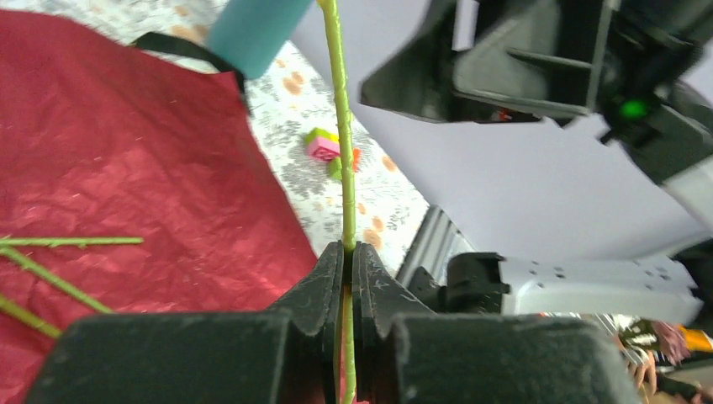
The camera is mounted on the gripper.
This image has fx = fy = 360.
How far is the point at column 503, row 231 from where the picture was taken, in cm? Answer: 76.0 cm.
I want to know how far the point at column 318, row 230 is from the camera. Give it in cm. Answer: 49.9 cm.
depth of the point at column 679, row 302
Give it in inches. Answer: 14.8 in.
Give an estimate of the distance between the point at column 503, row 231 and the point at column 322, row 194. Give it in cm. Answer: 42.6 cm.
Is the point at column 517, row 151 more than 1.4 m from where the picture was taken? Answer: No.
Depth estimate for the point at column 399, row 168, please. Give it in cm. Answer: 77.6 cm.
